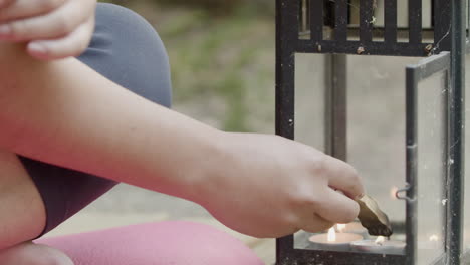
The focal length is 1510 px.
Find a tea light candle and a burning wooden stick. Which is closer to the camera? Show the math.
Tea light candle: pixel (333, 241), depth ≈ 114.4 cm
Burning wooden stick: pixel (374, 217), depth ≈ 102.9 cm
Comparison: 102.9 < 114.4
Closer to the camera: burning wooden stick
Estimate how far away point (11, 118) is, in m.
0.81
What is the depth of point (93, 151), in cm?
83.6
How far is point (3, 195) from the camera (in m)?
0.89
